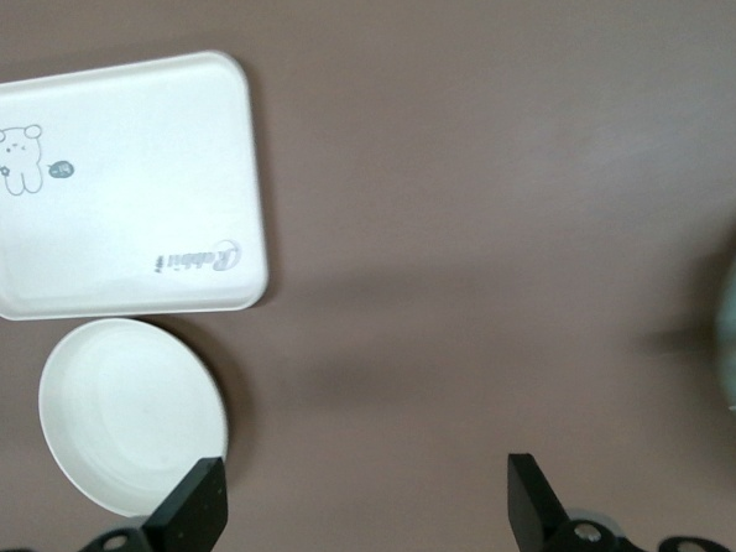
Gust hitting the plate near [130, 418] on its centre-facing side: would it move right or left in the photo?
A) right
B) left
B
If a curtain were drawn across the photo starting from the left edge, would the plate near [130, 418] be hidden before the centre is?
A) yes
B) no
A
Trimming one side off the image so that the part of the tray near [123, 188] is cut out, which side goes, the right or left?
A) left
B) right
A
To tow the tray near [123, 188] toward the nearer side edge of the picture, do you pull it left?
A) yes
B) no
A
